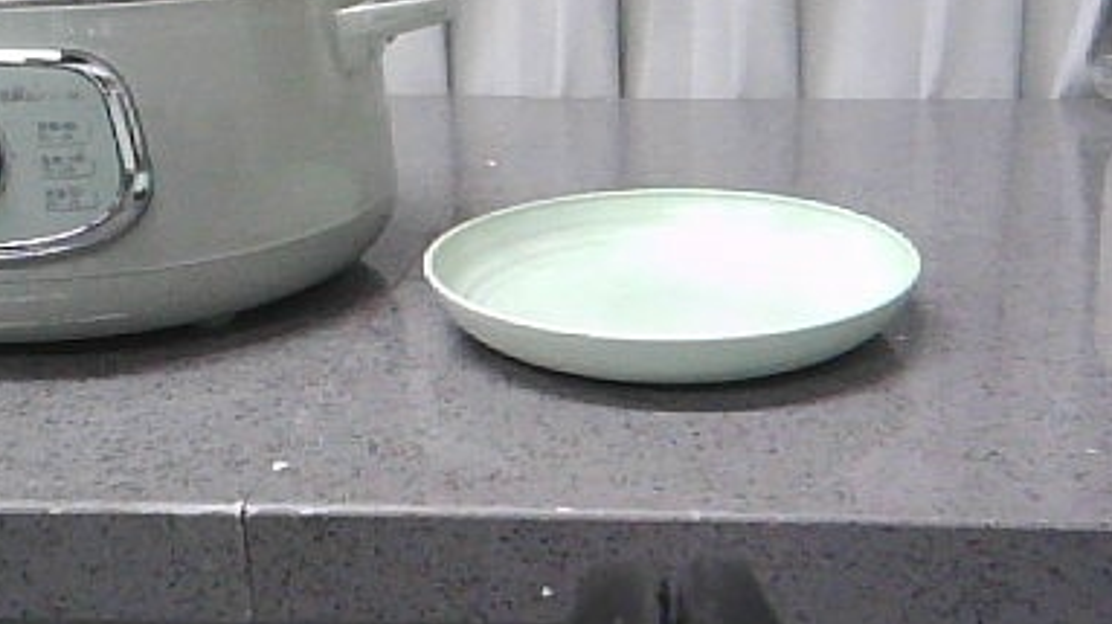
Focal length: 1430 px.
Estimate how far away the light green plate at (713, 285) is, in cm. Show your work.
True size ≈ 18.7 cm
Opposite edges: (434, 285), (910, 285)
Apparent size = 910 - 434 = 476 px
Depth = focal length * true size / apparent size = 1430 * 18.7 / 476 = 56.2 cm
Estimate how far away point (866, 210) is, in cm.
74.2
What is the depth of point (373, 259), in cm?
66.1
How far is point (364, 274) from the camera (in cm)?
63.8
